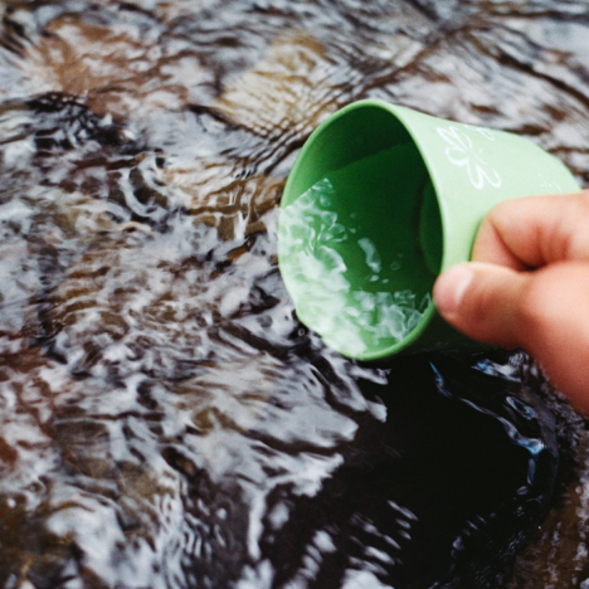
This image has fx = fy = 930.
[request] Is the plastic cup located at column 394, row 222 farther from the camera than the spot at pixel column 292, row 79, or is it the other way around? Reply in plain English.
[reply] Measured from the camera, the farther of the plastic cup located at column 394, row 222 and the spot at pixel column 292, row 79 is the spot at pixel column 292, row 79.
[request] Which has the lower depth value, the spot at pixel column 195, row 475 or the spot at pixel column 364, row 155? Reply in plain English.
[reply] Of the spot at pixel column 195, row 475 and the spot at pixel column 364, row 155, the one in front from the camera's view is the spot at pixel column 195, row 475.
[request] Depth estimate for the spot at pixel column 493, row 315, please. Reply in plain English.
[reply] The camera's distance to the spot at pixel column 493, row 315 comes out to 20.5 cm.
